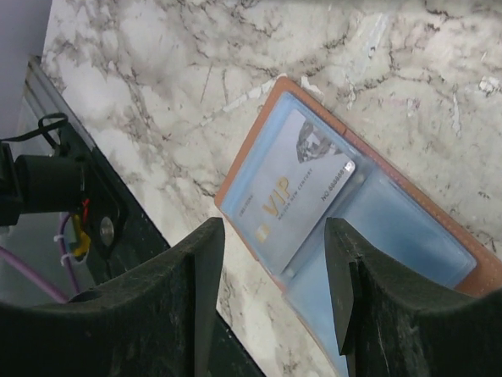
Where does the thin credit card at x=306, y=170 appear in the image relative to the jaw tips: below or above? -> The thin credit card at x=306, y=170 appears above the jaw tips in the image.
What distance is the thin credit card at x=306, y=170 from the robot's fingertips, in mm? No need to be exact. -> 63 millimeters away.
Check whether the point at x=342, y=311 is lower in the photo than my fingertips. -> Yes.
